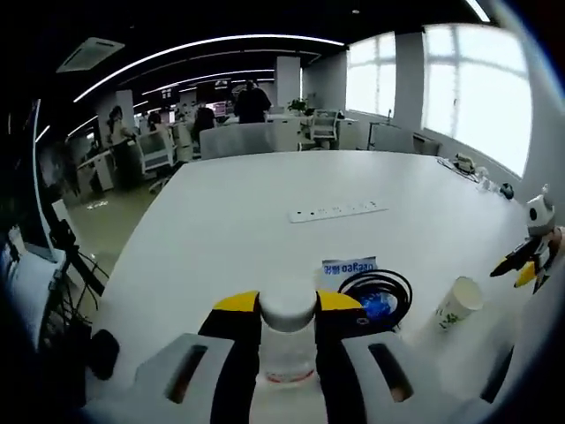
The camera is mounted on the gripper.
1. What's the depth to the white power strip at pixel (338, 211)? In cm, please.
47.9 centimeters
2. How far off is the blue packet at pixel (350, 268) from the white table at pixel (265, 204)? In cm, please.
29.7 centimeters
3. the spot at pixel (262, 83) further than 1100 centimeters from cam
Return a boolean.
False
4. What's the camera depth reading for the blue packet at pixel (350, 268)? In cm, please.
29.7 centimeters
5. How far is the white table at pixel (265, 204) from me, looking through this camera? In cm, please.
51.1 centimeters
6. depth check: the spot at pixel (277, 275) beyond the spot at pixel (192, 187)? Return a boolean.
False
